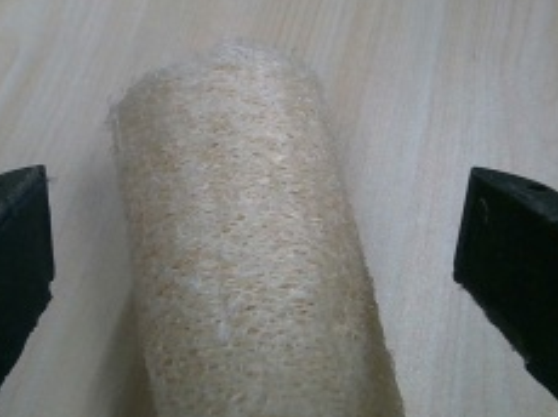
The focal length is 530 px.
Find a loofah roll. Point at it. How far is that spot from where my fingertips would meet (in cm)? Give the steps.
Where the fingertips would meet: at (253, 197), depth: about 11.4 cm
Loofah roll: at (253, 272), depth: about 9.0 cm
Forward = object depth - fingertip depth = 9.0 - 11.4 = -2.4 cm
Right of the fingertips: about -0.2 cm
Down from the fingertips: about 1.1 cm
Straight-line distance = sqrt(forward^2 + right^2 + down^2) = sqrt((-2.4)^2 + (-0.2)^2 + 1.1^2) = 2.6 cm
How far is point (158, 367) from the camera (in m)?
0.097
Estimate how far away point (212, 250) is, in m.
0.092
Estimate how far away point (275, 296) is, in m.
0.088
